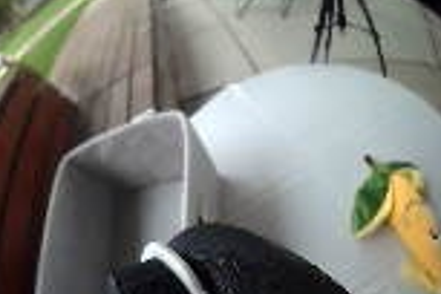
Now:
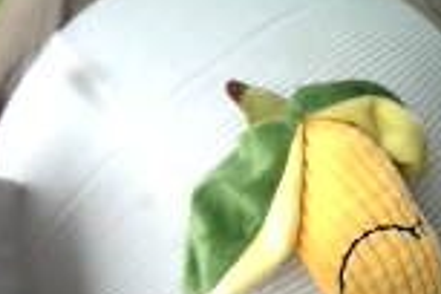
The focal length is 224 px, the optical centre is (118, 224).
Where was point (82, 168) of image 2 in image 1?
[269, 169]
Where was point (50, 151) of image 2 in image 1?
[242, 157]
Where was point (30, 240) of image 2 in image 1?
[223, 208]
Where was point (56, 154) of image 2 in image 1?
[247, 160]
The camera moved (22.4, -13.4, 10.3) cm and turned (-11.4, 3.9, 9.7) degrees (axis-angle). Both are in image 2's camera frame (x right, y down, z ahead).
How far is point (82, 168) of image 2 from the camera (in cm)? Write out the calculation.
Same point in image 1: (269, 169)
Lens distortion: too large to triangulate
Depth ≈ 18.7 cm
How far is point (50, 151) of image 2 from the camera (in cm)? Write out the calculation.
Same point in image 1: (242, 157)
Lens distortion: too large to triangulate
Depth ≈ 21.2 cm
